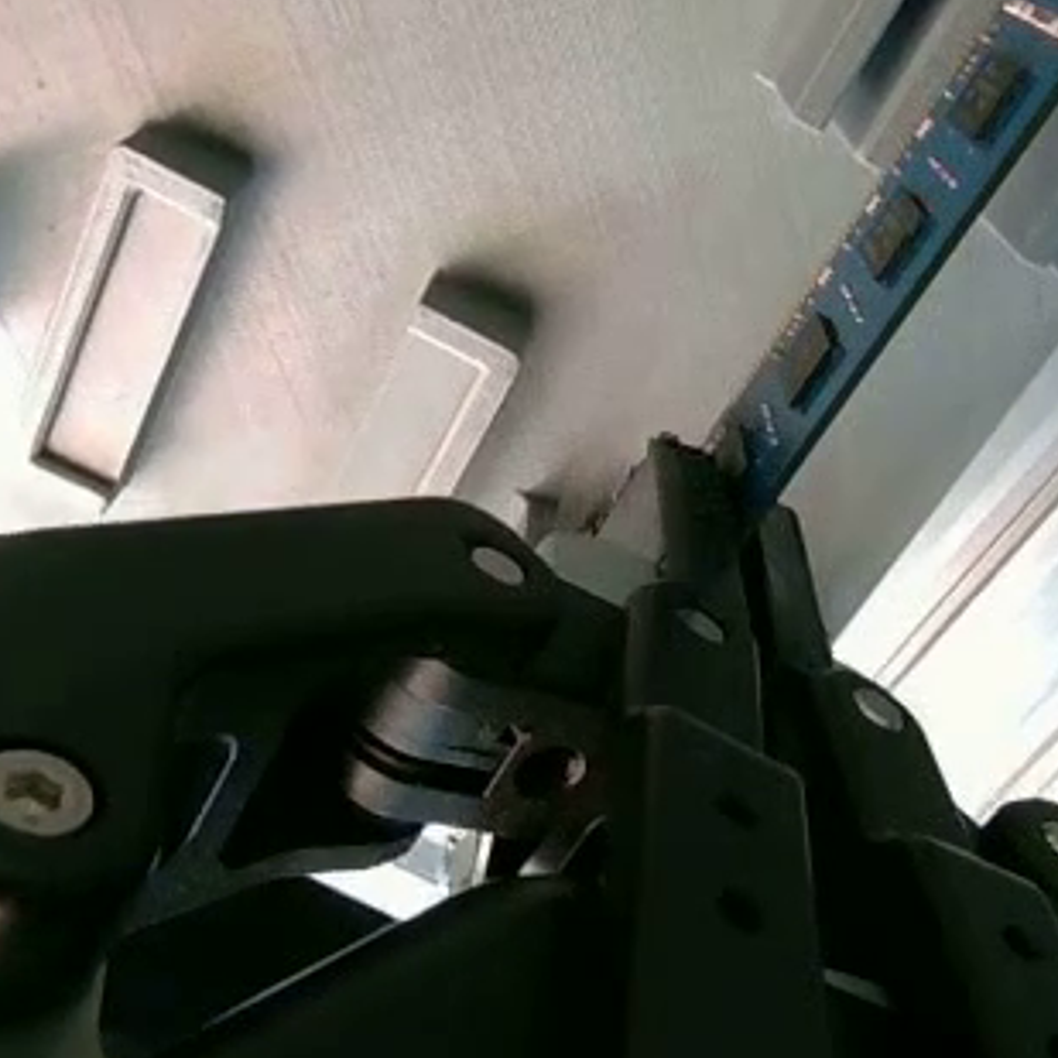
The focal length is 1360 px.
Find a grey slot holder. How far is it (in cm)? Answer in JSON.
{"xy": [169, 186], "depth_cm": 19.0}
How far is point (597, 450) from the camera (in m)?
0.222
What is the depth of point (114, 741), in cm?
8.1
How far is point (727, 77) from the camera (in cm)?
19.2
